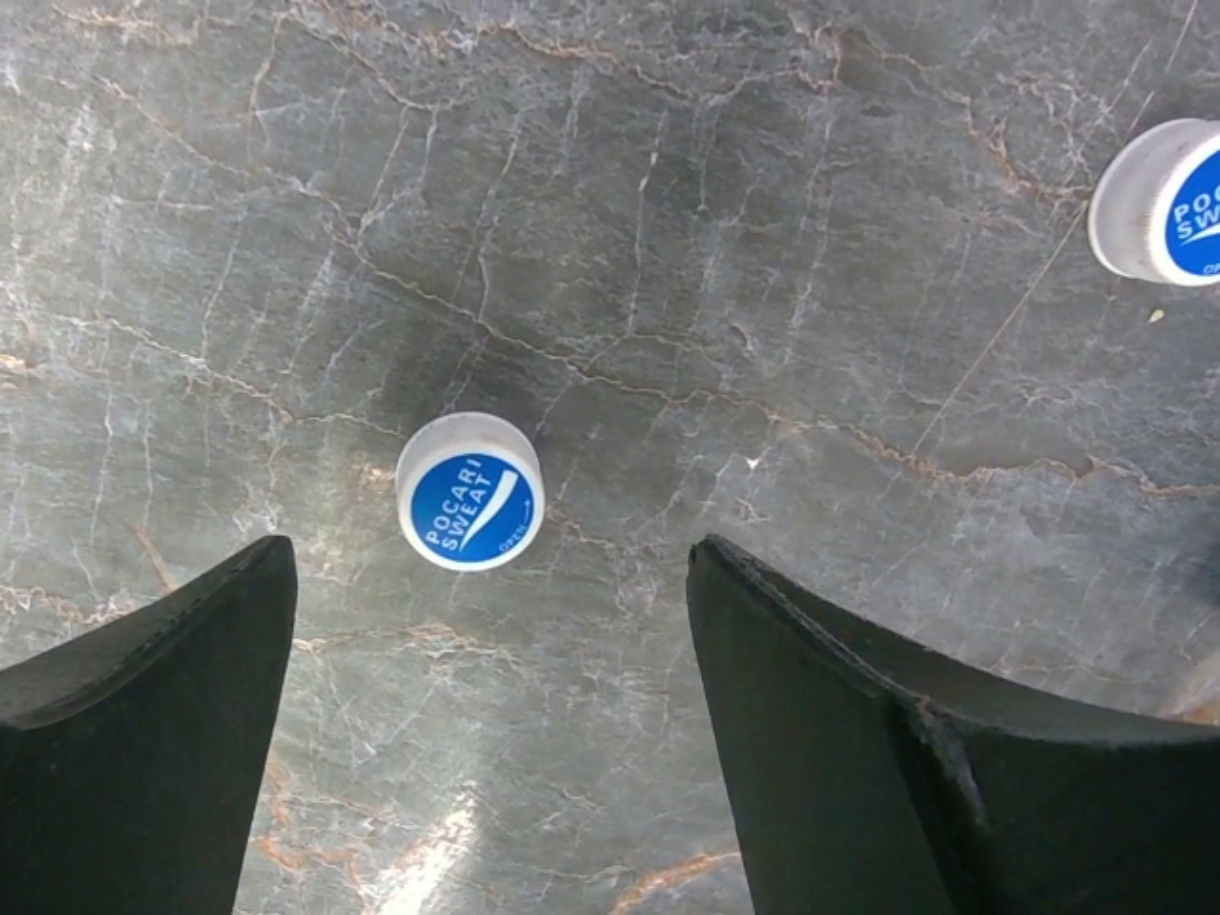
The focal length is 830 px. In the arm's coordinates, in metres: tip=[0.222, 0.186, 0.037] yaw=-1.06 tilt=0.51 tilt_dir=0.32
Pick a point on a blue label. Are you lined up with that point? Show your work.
Blue label: pixel (471, 494)
Where the gripper would land: (483, 516)
Error right in the image ≈ -0.002 m
Error up in the image ≈ 0.005 m
Image right, in the arm's axes = (cos(yaw), sin(yaw)) = (cos(-1.06), sin(-1.06)) = (0.489, -0.872)
Image up, in the arm's axes = (-sin(yaw), cos(yaw)) = (0.872, 0.489)
Move = error right × image right + error up × image up = -0.002 × (0.489, -0.872) + 0.005 × (0.872, 0.489) = (0.003, 0.004) m
New position = tip + move = (0.222, 0.186) + (0.003, 0.004) = (0.225, 0.190) m
Distance to move = √(0.003² + 0.004²) = 0.005 m
Lined up (within 0.02 m)? 0.005 < 0.02, so yes
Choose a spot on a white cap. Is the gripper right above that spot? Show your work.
White cap: pixel (1196, 195)
Where the gripper would land: (483, 516)
Error right in the image ≈ 0.131 m
Error up in the image ≈ 0.061 m
Image right, in the arm's axes = (cos(yaw), sin(yaw)) = (cos(-1.06), sin(-1.06)) = (0.489, -0.872)
Image up, in the arm's axes = (-sin(yaw), cos(yaw)) = (0.872, 0.489)
Move = error right × image right + error up × image up = 0.131 × (0.489, -0.872) + 0.061 × (0.872, 0.489) = (0.117, -0.084) m
New position = tip + move = (0.222, 0.186) + (0.117, -0.084) = (0.339, 0.102) m
Distance to move = √(0.117² + (-0.084)²) = 0.144 m
Lined up (within 0.02 m)? 0.144 ≥ 0.02, so no
